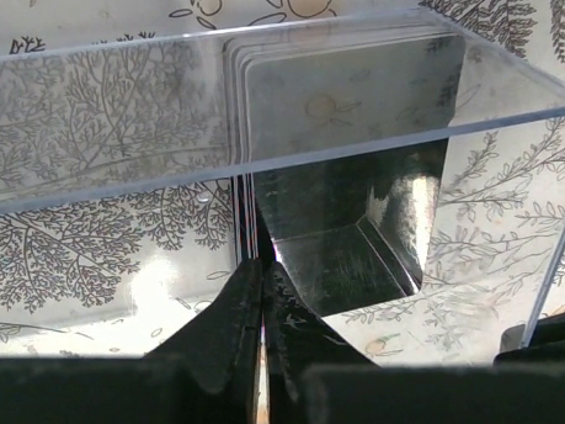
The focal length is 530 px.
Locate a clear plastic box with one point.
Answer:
[53, 148]

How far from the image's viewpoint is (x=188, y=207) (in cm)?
15.5

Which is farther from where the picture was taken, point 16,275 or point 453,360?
point 453,360

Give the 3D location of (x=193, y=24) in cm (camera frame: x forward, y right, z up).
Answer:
(12.5, -2.1, 4.5)

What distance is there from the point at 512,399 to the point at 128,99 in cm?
11.8

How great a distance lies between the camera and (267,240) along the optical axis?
0.148m

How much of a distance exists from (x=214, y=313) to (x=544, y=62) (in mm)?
124

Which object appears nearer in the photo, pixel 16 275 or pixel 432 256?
pixel 16 275

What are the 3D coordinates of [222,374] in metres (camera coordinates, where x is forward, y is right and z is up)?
(0.072, -0.008, -0.022)

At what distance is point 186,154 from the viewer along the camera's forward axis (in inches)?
5.67

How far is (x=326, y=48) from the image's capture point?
0.455 feet

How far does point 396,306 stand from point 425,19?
0.110 m

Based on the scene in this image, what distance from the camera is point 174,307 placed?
0.179 m

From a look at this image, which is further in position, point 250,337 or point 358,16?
point 358,16

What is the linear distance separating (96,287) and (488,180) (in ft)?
0.451

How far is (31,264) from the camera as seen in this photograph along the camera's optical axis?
0.153 m

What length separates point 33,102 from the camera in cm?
12.5

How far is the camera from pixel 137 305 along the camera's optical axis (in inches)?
6.82
